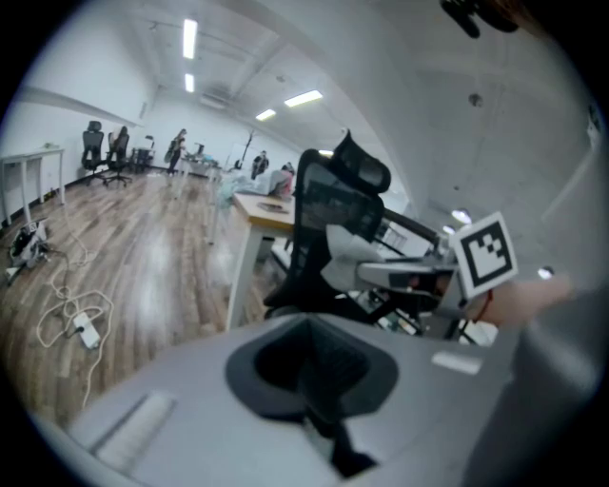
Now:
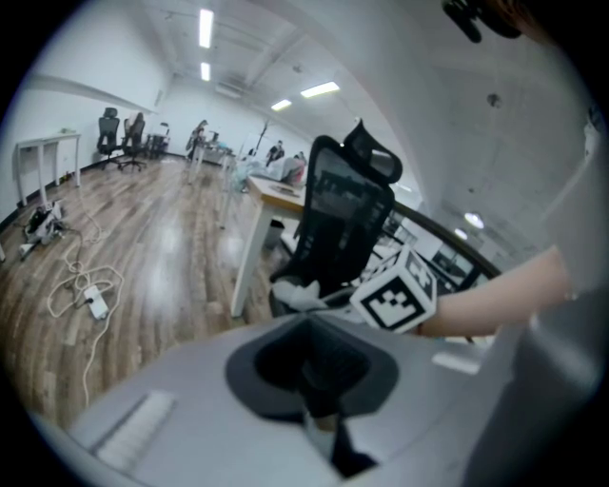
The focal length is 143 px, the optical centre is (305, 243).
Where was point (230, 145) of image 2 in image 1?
[216, 157]
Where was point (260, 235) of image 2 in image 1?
[250, 256]
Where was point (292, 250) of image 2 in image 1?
[285, 264]
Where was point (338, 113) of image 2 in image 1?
[321, 121]
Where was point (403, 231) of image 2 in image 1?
[392, 233]
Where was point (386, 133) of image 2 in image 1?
[370, 138]
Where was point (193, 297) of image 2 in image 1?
[186, 320]
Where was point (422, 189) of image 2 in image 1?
[408, 191]
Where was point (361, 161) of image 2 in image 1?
[349, 173]
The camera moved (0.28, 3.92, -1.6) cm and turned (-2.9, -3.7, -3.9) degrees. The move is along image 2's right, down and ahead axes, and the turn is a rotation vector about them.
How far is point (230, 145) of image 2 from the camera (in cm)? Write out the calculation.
In image 1: (216, 157)
Lens distortion: too large to triangulate
Depth ≈ 393.3 cm
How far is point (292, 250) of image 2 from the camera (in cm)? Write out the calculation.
In image 1: (285, 264)
Lens distortion: small
With the camera's turn undone = (285, 264) rotated by (2.9, 3.7, 3.9) degrees = (293, 255)
Parallax in y = 255 - 250 = 5 px, too small to triangulate
Depth ≈ 158.5 cm
